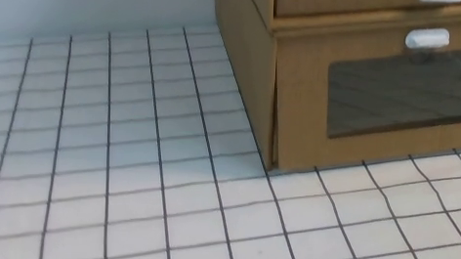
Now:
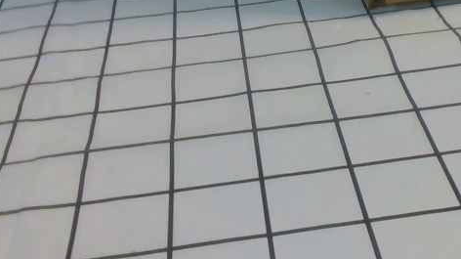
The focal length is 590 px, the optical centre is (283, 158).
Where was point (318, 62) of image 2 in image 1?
[224, 221]
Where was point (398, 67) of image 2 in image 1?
[286, 228]
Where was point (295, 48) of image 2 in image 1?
[206, 207]
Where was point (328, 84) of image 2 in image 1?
[231, 243]
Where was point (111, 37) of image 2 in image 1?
[52, 193]
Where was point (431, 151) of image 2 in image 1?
out of view
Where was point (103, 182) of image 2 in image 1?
out of view
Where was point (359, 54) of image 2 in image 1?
[257, 214]
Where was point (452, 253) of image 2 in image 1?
out of view
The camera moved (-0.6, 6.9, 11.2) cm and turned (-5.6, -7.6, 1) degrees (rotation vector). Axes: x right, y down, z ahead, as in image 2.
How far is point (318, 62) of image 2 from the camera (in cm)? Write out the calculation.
In image 1: (224, 221)
Lens distortion: small
With the camera's turn undone = (224, 221) rotated by (5.6, 7.6, -1) degrees = (303, 163)
Parallax in y = 163 − 62 = 101 px
Pixels from centre = 163 − 158 = 5 px
Depth = (focal length × move down − pixels from centre × move ahead) / parallax = (590 × 6.9 − 5 × 11.2) / 101 = (4071 − 56) / 101 = 4015 / 101 = 39.8 cm
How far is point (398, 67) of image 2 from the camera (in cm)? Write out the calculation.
In image 1: (286, 228)
Lens distortion: small
With the camera's turn undone = (286, 228) rotated by (5.6, 7.6, -1) degrees = (365, 170)
Parallax in y = 170 − 67 = 103 px
Pixels from centre = 170 − 158 = 12 px
Depth = (focal length × move down − pixels from centre × move ahead) / parallax = (590 × 6.9 − 12 × 11.2) / 103 = (4071 − 134.4) / 103 = 3936.6 / 103 = 38.2 cm
